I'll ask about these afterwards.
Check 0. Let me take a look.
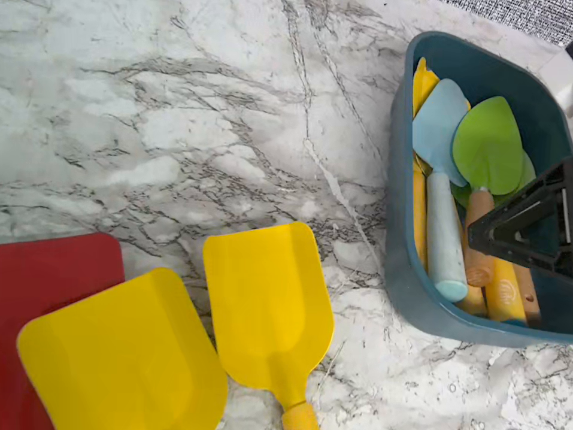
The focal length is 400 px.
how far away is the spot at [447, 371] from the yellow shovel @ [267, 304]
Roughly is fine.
Looks like 129 mm.

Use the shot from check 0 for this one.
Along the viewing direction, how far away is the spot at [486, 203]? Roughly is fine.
Estimated at 284 mm.

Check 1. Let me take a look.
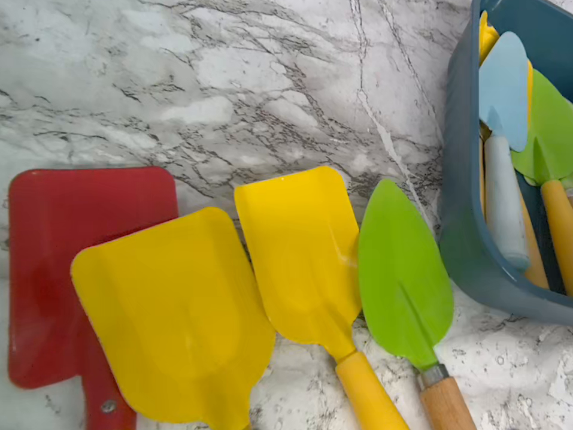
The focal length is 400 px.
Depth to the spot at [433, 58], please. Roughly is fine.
Estimated at 320 mm.

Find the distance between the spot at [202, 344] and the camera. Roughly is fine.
The camera is 207 mm from the spot at [202, 344].

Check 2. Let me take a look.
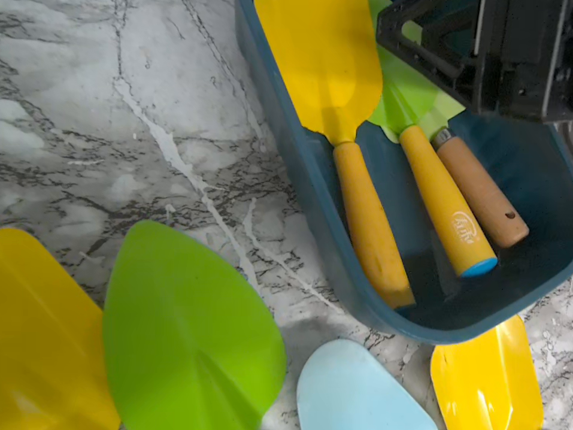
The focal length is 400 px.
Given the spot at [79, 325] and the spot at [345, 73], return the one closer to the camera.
The nearer one is the spot at [79, 325].

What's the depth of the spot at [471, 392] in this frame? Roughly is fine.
I'd estimate 211 mm.

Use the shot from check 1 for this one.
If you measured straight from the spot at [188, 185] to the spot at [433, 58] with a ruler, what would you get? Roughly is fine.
That's roughly 218 mm.

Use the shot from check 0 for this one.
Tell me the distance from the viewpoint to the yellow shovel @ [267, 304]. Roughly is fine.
It's roughly 238 mm from the lens.

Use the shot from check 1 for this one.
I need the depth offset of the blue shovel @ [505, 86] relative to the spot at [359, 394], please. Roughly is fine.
87 mm more distance.

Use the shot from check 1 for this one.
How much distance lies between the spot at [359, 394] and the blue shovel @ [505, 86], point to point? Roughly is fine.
It comes to 238 mm.

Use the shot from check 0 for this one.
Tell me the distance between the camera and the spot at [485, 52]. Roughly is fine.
319 mm, roughly.

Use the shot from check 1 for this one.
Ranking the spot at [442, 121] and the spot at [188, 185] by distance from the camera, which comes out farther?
That's the spot at [442, 121].

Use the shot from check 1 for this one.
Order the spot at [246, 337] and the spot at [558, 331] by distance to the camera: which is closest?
That's the spot at [246, 337].

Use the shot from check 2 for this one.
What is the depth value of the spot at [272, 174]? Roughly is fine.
Roughly 243 mm.

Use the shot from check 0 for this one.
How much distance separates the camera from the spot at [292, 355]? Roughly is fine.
I'd say 231 mm.

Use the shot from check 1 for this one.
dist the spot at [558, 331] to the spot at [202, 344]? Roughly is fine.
The distance is about 228 mm.

